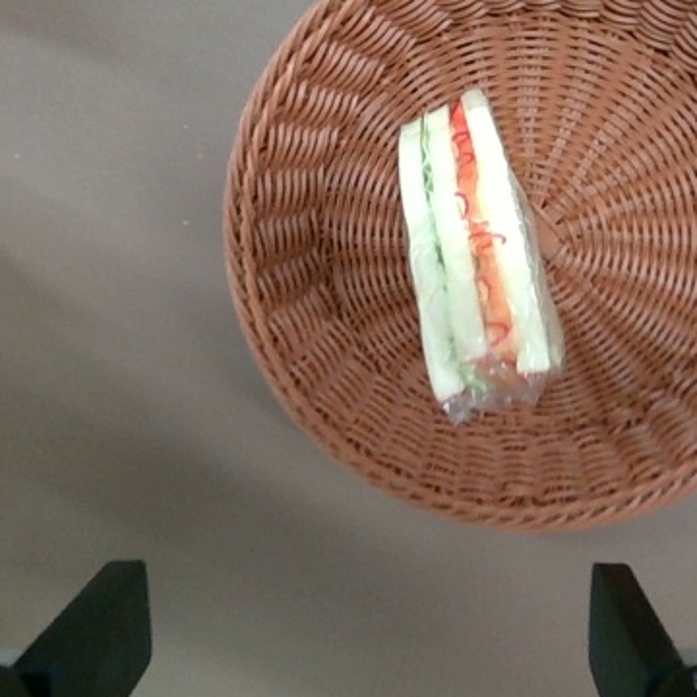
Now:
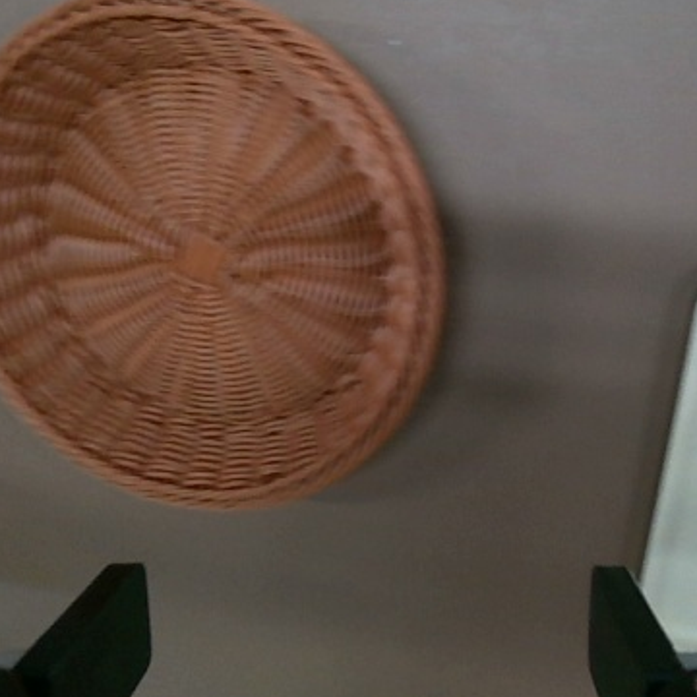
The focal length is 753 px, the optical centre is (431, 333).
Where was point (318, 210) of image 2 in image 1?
[676, 225]
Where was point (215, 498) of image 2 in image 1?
[452, 505]
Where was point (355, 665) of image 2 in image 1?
out of view
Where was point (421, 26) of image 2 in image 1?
out of view
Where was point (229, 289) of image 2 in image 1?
hidden
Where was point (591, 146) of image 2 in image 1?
out of view
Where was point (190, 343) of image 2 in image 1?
hidden
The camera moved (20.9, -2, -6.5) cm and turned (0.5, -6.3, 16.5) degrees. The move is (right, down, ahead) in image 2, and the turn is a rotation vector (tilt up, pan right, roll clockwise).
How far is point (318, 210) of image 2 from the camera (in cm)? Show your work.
Same point in image 1: (676, 225)
Lens distortion: small
With the camera's turn undone = (676, 225) rotated by (-0.5, 6.3, -16.5) degrees = (727, 148)
Disparity in x = 727 - 318 = 409 px
Pixels from centre = 727 - 431 = 296 px
Depth = (focal length * move right - pixels from centre * move ahead) / disparity = (753 * 20.9 - 296 * (-6.5)) / 409 = (15737.7 - (-1924)) / 409 = 17661.7 / 409 = 43.2 cm
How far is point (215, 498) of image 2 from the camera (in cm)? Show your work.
Same point in image 1: (452, 505)
Lens distortion: small
With the camera's turn undone = (452, 505) rotated by (-0.5, 6.3, -16.5) degrees = (584, 489)
Disparity in x = 584 - 215 = 369 px
Pixels from centre = 584 - 431 = 153 px
Depth = (focal length * move right - pixels from centre * move ahead) / disparity = (753 * 20.9 - 153 * (-6.5)) / 369 = (15737.7 - (-994.5)) / 369 = 16732.2 / 369 = 45.3 cm
